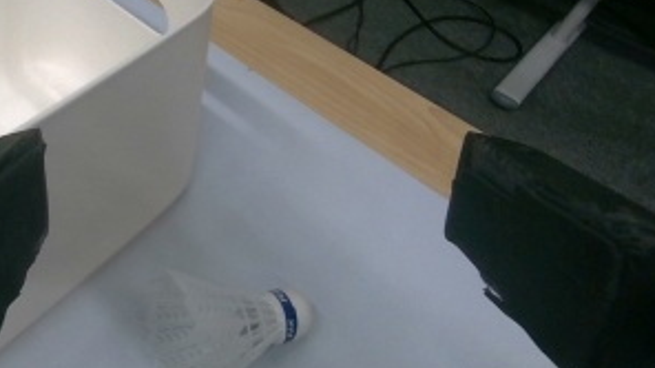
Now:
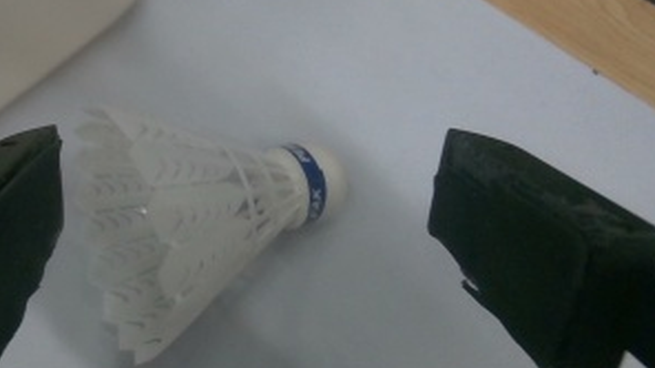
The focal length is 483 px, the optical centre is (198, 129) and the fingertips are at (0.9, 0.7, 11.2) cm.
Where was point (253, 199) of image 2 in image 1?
[250, 326]
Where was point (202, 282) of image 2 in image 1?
out of view
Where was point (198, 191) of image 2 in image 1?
[217, 319]
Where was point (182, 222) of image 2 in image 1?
[209, 339]
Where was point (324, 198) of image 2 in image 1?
[296, 325]
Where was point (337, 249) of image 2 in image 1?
[310, 358]
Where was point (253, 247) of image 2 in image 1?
[250, 356]
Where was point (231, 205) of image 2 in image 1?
[236, 329]
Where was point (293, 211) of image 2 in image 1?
[276, 333]
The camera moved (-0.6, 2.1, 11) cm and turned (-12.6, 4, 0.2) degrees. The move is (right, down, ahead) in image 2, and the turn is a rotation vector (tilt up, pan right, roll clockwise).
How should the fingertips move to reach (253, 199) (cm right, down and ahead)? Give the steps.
Same point in image 1: (250, 326)
Lens distortion: small
With the camera's turn undone = (250, 326) rotated by (12.6, -4, -0.2) degrees = (214, 210)
Parallax in x = 214 - 253 = -39 px
Pixels from centre = 214 - 198 = 16 px
Depth = (focal length * move right - pixels from centre * move ahead) / parallax = (483 * (-0.6) - 16 * 11) / (-39) = (-289.8 - 176) / (-39) = -465.8 / (-39) = 11.9 cm
Right of the camera = (x - centre x) * depth / focal length = (253 - 198) * 11.9 / 483 = 1.4 cm
Down from the camera = (y - centre y) * depth / focal length = (199 - 129) * 11.9 / 483 = 1.7 cm
From the fingertips = (right, down, depth) - fingertips = (1.4, 1.7, 11.9) - (0.9, 0.7, 11.2) = (0.5, 1.0, 0.7) cm
Is that point where the fingertips would close? maybe
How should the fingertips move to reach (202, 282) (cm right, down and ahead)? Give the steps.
Same point in image 1: out of view, so can't triangulate
Depth by eye: about 12.0 cm
Right of the camera = (x - centre x) * depth / focal length = (202 - 198) * 12.0 / 483 = 0.1 cm
Down from the camera = (y - centre y) * depth / focal length = (282 - 129) * 12.0 / 483 = 3.8 cm
From the fingertips = (right, down, depth) - fingertips = (0.1, 3.8, 12.0) - (0.9, 0.7, 11.2) = (-0.8, 3.1, 0.8) cm
Is that point where the fingertips would close? no
